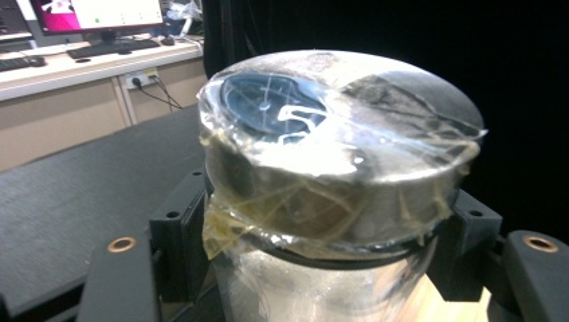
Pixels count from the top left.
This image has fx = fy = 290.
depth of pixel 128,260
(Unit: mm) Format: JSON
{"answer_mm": 60}
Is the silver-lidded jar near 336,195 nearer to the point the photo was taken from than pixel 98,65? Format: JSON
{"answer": true}
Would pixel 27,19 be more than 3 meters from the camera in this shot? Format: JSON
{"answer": false}
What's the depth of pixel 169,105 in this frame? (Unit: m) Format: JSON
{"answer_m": 1.757}
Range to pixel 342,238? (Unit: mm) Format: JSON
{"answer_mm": 55}
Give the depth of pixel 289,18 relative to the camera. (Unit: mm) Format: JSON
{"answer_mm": 1277}
